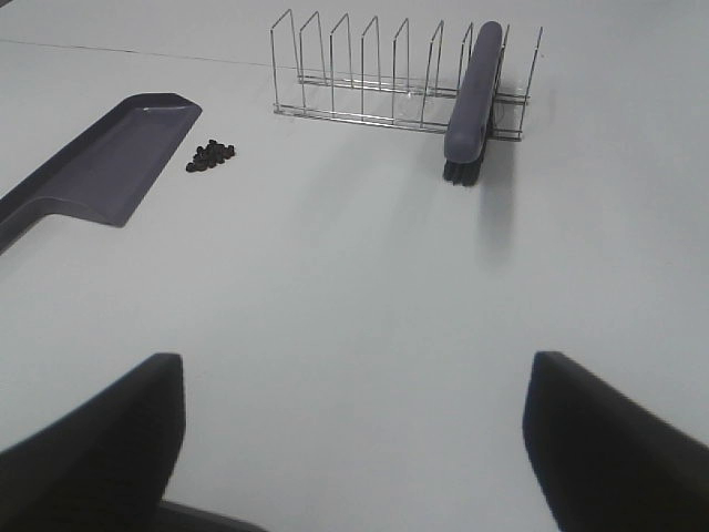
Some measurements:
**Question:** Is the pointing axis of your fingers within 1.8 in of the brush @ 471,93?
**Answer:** No

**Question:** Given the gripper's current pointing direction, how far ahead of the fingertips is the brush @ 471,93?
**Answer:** 39.4 cm ahead.

